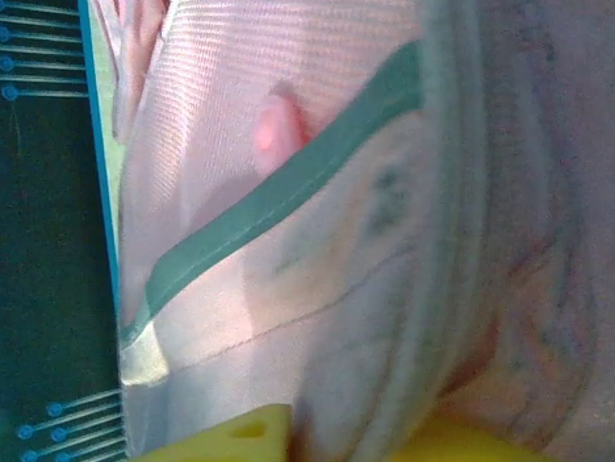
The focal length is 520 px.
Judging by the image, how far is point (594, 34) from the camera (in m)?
0.082

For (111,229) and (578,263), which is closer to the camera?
(578,263)

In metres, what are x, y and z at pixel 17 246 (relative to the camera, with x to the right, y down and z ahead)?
(-0.382, 0.021, 0.689)

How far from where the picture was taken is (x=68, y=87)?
2.349 feet

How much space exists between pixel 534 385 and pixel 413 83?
0.164ft

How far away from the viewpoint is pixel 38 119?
69.6cm

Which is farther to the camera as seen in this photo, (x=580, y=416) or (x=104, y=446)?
(x=104, y=446)

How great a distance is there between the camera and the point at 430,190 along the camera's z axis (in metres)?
0.072

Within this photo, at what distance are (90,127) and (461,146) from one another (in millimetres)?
752

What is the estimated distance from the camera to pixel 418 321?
6.9 cm

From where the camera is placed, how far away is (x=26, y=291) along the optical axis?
697mm

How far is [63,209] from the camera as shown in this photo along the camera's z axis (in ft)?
2.364

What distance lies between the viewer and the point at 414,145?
7.5 centimetres

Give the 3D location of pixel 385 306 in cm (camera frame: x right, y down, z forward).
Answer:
(1.1, 1.1, 7.3)

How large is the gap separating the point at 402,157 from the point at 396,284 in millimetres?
19

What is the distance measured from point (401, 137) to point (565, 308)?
0.124ft

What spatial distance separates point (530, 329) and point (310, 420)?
37 mm

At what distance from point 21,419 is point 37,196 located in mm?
300

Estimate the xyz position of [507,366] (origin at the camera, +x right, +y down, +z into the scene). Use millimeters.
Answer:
(31, 21, 78)

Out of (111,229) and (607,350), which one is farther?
(111,229)

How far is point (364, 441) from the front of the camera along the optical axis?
0.072 m
